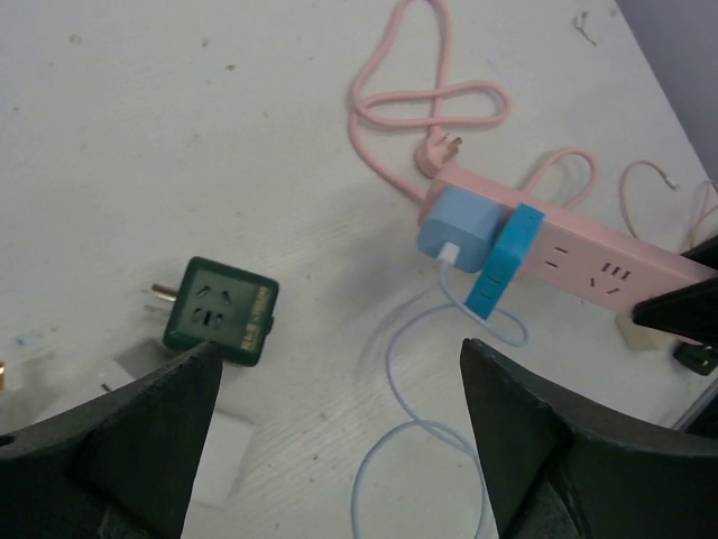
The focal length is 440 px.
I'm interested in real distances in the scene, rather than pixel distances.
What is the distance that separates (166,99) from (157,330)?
17.4 cm

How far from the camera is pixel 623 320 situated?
1.479ft

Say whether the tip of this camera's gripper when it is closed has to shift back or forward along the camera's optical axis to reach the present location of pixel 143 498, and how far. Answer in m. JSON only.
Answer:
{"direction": "back", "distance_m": 0.055}

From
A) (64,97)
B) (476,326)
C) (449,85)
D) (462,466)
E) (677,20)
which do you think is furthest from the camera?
(677,20)

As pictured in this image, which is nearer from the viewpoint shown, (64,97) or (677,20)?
(64,97)

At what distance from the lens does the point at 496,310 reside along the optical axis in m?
0.402

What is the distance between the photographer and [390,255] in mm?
373

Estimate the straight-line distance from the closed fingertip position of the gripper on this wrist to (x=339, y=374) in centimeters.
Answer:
19.5

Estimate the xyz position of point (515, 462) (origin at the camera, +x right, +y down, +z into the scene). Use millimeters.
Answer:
(34, 43, 99)

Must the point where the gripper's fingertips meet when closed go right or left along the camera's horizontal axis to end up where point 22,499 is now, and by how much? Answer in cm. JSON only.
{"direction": "left", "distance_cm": 4.0}

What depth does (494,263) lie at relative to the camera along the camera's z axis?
0.792 feet

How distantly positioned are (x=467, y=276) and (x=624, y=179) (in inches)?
10.36

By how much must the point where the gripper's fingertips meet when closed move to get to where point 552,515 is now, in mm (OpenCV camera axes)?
(43, 21, -68)

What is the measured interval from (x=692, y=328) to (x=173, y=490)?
29.1 centimetres

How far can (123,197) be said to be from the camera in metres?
0.304

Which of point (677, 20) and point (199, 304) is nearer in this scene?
point (199, 304)

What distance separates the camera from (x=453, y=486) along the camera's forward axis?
352 mm

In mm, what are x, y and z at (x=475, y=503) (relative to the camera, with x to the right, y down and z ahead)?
(89, 189, 356)

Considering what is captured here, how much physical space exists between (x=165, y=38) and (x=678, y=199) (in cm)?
59.0

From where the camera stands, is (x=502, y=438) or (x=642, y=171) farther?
(x=642, y=171)

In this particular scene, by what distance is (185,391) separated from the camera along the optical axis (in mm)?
116

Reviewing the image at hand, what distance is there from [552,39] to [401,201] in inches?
12.33

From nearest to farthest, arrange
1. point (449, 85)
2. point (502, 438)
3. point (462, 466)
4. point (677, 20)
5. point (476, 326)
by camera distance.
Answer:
1. point (502, 438)
2. point (462, 466)
3. point (476, 326)
4. point (449, 85)
5. point (677, 20)

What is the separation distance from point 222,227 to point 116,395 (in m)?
0.243

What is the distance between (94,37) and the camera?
31.8cm

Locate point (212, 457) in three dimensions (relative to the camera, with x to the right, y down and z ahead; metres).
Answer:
(-0.093, 0.112, 0.263)

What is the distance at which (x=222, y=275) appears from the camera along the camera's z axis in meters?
0.264
